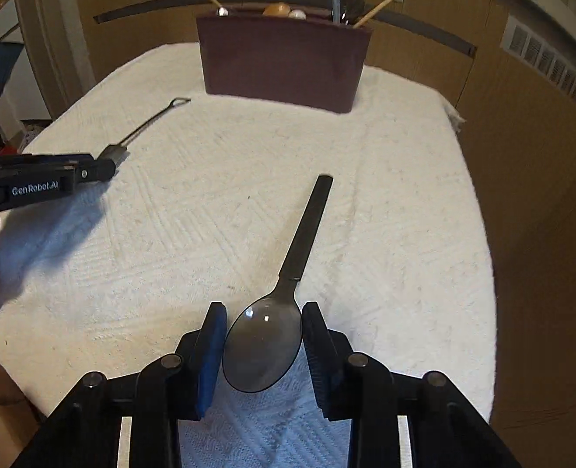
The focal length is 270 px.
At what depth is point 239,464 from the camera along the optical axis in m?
0.093

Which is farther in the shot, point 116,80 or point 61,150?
point 116,80

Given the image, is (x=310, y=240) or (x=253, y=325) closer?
(x=253, y=325)

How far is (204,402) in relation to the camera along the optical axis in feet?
0.217

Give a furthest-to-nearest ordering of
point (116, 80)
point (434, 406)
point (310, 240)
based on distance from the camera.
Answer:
point (116, 80)
point (310, 240)
point (434, 406)

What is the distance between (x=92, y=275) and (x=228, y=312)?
0.097m

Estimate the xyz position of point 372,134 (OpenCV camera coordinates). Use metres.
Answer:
(0.089, -0.102, 0.257)

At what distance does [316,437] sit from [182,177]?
200 millimetres

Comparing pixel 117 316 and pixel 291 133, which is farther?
pixel 291 133

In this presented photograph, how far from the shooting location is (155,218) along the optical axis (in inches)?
6.82

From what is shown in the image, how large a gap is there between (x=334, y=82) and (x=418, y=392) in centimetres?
28.2

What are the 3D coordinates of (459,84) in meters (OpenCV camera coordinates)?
(0.328, -0.279, 0.372)

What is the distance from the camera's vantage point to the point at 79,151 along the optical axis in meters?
0.214

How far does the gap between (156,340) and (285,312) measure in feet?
0.238

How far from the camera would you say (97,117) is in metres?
0.255

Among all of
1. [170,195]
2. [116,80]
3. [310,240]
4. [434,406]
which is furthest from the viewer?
[116,80]

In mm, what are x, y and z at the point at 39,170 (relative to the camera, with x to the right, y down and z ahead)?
(-136, -37, 98)

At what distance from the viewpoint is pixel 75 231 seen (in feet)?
0.520

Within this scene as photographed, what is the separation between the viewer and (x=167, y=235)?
6.51 inches

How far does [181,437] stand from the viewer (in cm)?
9.7

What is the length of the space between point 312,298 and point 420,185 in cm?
15.0

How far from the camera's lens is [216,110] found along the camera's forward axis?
0.261 m

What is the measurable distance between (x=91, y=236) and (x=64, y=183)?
0.054m
